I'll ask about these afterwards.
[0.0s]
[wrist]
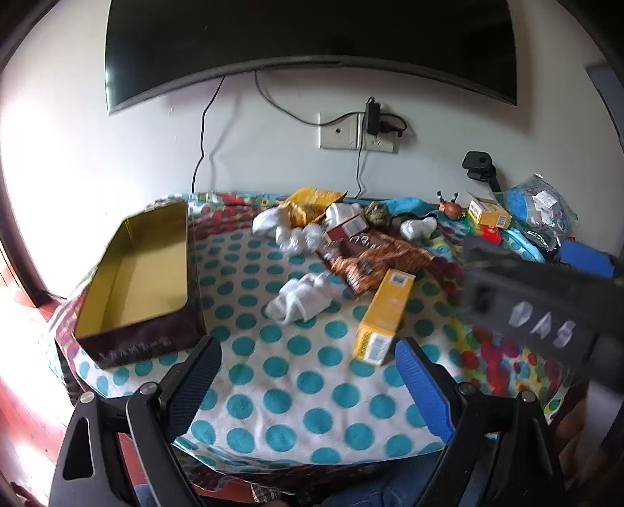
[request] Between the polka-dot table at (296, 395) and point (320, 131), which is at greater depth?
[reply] point (320, 131)
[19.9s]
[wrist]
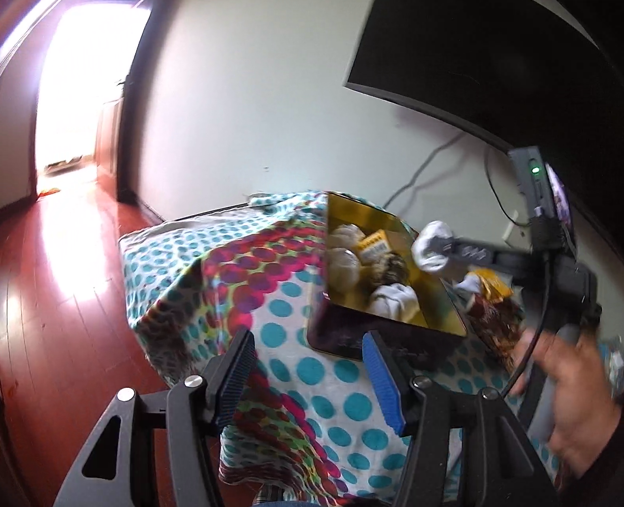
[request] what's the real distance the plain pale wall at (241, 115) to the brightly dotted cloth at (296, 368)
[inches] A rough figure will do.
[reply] 35
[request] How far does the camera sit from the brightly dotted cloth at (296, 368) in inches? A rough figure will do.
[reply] 7
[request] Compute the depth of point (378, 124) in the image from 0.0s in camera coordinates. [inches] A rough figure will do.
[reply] 17
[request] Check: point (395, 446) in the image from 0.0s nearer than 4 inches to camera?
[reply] no
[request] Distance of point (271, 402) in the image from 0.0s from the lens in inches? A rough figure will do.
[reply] 7
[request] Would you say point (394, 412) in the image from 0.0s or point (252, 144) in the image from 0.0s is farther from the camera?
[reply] point (252, 144) in the image from 0.0s
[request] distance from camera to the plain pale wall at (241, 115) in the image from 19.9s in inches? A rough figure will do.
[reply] 31
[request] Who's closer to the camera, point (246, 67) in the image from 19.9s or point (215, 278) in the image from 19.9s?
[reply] point (215, 278) in the image from 19.9s
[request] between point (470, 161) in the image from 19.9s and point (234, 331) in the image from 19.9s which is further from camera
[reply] point (470, 161) in the image from 19.9s
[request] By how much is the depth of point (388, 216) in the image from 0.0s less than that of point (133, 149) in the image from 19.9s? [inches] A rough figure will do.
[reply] 38
